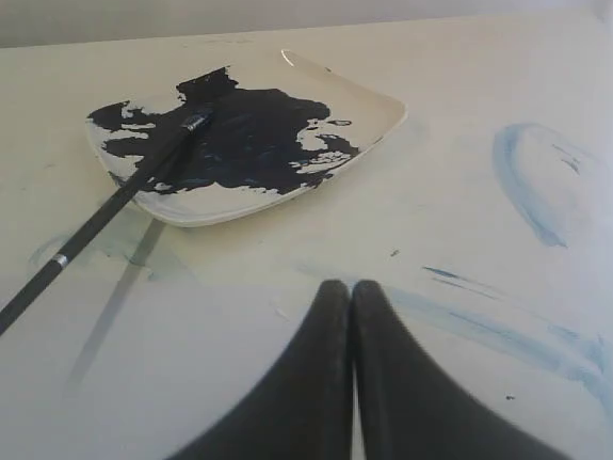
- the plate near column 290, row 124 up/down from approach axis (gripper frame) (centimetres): down 4.6
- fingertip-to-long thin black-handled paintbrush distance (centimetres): 37.5
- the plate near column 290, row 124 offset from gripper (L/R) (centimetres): left 4.3
